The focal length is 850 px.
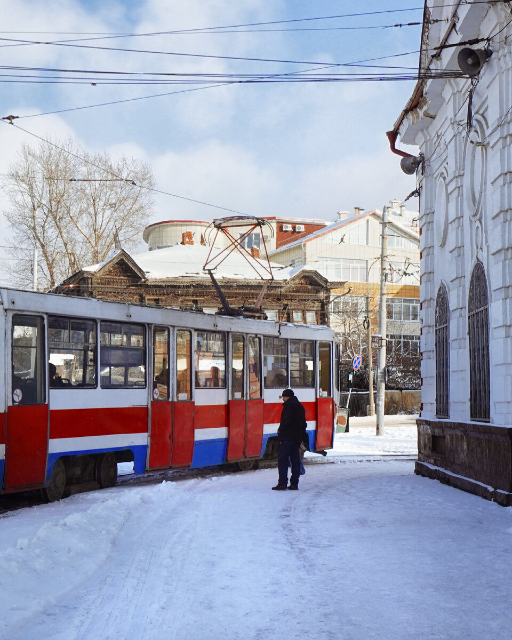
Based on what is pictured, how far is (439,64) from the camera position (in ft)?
45.9

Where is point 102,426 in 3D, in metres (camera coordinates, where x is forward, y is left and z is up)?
(12.75, 2.31, -1.60)

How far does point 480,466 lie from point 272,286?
1370 inches

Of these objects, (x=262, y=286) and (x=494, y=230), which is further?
(x=262, y=286)

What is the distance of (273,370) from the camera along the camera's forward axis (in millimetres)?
17609

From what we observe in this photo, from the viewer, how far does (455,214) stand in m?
13.9

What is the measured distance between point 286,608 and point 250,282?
39.6 m

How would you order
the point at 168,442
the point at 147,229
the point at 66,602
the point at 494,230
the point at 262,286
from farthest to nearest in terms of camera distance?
the point at 147,229, the point at 262,286, the point at 168,442, the point at 494,230, the point at 66,602

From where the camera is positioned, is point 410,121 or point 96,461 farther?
point 410,121

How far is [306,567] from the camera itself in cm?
735

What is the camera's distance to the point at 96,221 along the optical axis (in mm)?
43625

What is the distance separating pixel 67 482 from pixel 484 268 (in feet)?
22.7

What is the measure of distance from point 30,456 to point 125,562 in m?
4.27

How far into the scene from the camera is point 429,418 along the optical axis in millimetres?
15469

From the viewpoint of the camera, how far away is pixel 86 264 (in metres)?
43.6

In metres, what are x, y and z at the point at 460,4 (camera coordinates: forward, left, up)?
(12.10, -2.92, 4.51)

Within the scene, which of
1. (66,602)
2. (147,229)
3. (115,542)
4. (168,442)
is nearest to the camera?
(66,602)

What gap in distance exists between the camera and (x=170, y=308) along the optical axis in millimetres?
14906

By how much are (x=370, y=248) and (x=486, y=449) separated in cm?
5681

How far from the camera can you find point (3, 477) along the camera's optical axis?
10812 mm

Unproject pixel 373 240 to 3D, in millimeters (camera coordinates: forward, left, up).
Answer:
(68312, -9491, 6435)

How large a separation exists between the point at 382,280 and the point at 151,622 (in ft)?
82.3

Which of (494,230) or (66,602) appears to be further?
(494,230)
